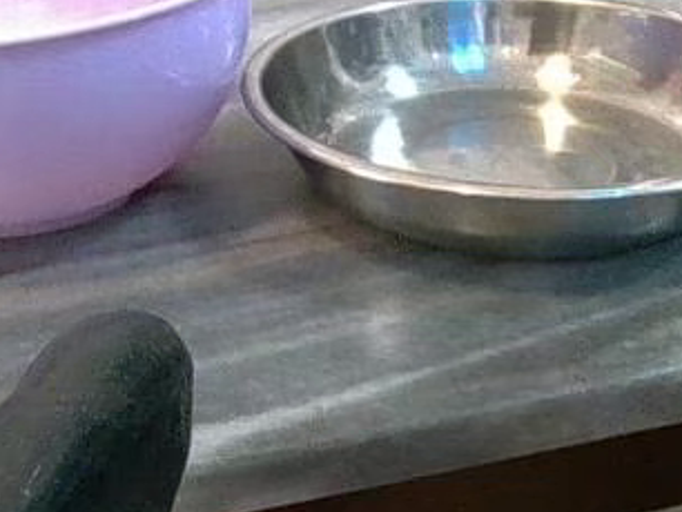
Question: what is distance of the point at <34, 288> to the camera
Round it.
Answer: 0.23 metres, roughly.

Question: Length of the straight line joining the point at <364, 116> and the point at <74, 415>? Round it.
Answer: roughly 0.22 metres

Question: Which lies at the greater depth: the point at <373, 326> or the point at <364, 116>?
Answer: the point at <364, 116>

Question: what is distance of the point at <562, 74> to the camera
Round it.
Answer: I'd say 0.31 metres.

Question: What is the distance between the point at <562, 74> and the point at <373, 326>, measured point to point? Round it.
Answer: It's about 0.14 metres.

